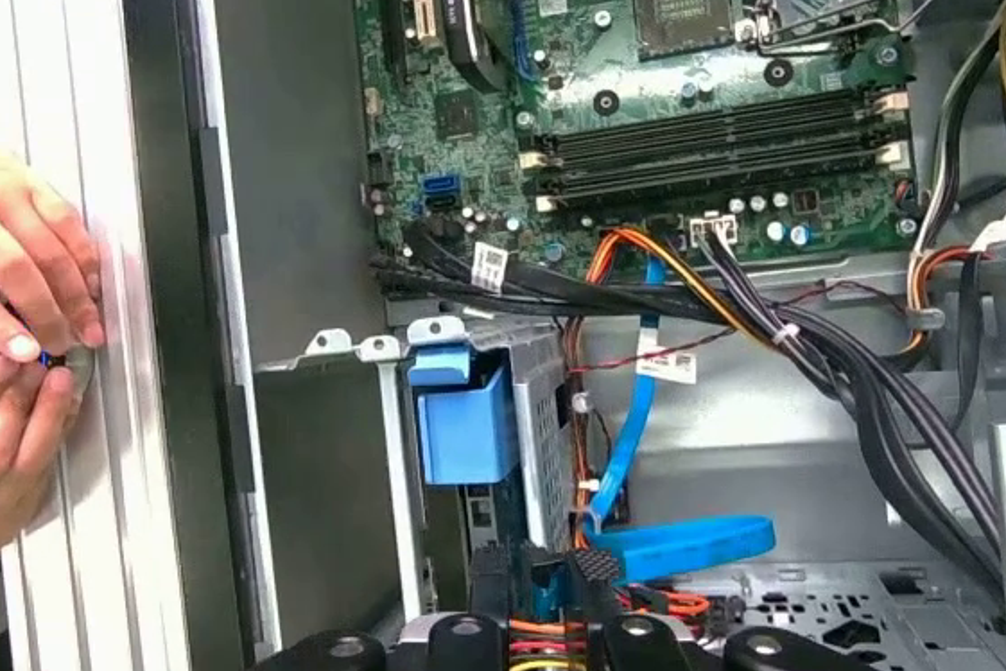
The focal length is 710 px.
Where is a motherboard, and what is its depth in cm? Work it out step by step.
Position in the image: (601, 49)
Opposite edges: (363, 71), (911, 71)
Apparent size = 911 − 363 = 548 px
Real size ≈ 24.9 cm
Distance = focal length × real size ÷ apparent size = 710 × 24.9 ÷ 548 = 32.3 cm
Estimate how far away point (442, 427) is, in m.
0.202
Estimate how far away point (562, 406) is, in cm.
26.7
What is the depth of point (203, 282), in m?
0.204
